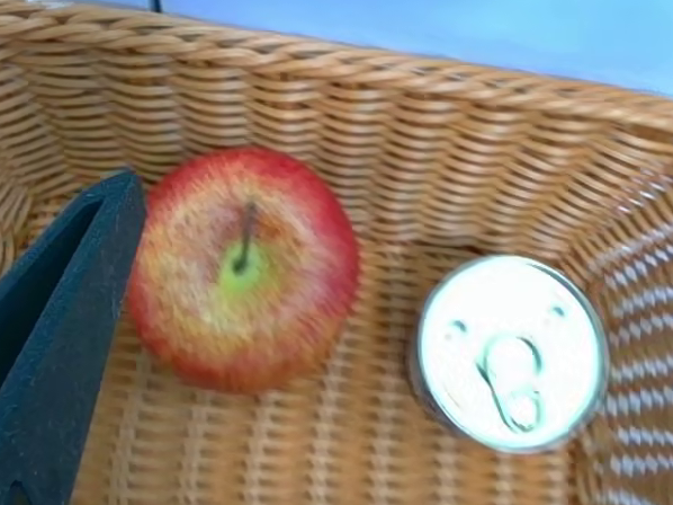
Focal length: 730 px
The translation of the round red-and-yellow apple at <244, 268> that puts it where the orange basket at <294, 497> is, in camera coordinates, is 10 millimeters to the right, 87 millimeters down and 52 millimeters forward.
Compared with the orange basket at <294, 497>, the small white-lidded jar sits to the right in the photo.
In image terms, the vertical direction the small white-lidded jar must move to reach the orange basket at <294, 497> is down.
